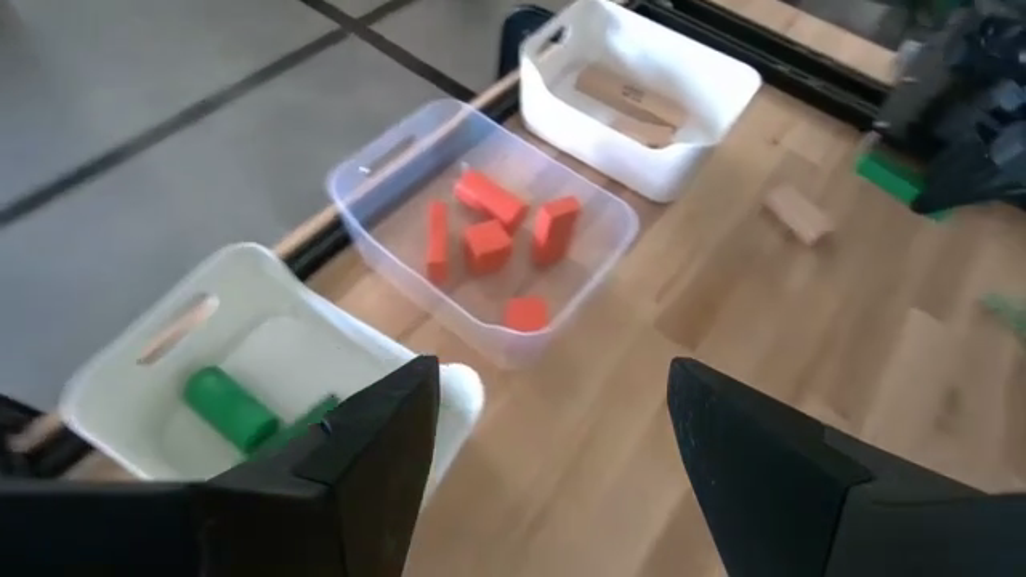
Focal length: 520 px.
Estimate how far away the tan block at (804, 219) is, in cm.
49.7
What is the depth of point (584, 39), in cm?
54.8
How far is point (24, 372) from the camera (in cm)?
123.4
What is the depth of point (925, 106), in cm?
55.6
